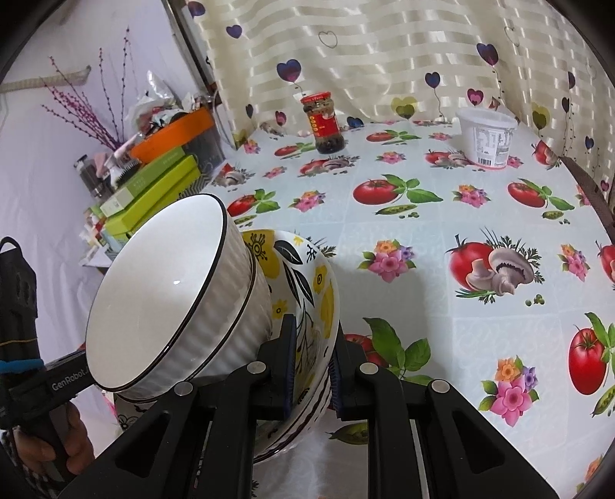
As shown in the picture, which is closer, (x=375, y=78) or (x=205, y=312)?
(x=205, y=312)

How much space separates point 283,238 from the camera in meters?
0.165

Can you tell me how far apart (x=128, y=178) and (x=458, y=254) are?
83.8cm

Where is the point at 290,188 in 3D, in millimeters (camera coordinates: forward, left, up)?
(414, 29, 132)

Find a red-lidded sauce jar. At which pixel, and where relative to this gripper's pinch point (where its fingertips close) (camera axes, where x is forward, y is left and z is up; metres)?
[325,123], offset (0.304, -0.038, 0.324)

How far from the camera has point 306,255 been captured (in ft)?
0.471

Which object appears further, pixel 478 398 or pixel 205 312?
pixel 478 398

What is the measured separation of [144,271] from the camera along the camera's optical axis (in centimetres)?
14.1

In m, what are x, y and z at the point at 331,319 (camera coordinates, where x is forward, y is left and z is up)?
(0.101, -0.011, -0.026)

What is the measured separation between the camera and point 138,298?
0.447 ft

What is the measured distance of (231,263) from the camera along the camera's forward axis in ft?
0.297

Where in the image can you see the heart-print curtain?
(384,46)

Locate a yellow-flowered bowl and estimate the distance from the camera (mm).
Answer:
[307, 284], 137 mm

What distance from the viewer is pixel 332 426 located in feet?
0.479

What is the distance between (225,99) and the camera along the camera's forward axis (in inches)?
18.80

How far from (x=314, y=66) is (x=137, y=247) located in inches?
22.73

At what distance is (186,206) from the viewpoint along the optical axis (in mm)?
129

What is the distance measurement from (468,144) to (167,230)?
44.2 cm

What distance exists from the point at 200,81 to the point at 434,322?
873 mm

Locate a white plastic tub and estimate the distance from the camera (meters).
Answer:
(486,138), 0.257 meters
